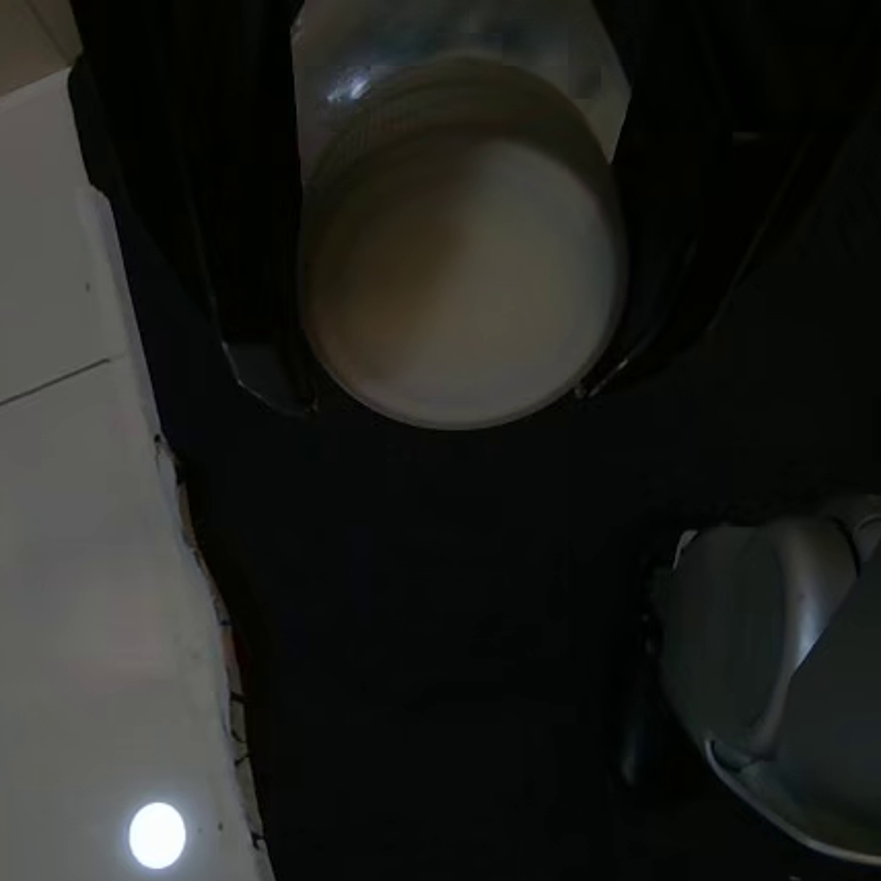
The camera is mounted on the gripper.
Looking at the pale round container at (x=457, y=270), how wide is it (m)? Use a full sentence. The real width of the pale round container at (x=457, y=270) is roughly 0.033 metres.
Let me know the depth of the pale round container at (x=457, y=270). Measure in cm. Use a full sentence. The pale round container at (x=457, y=270) sits 8.5 centimetres from the camera.
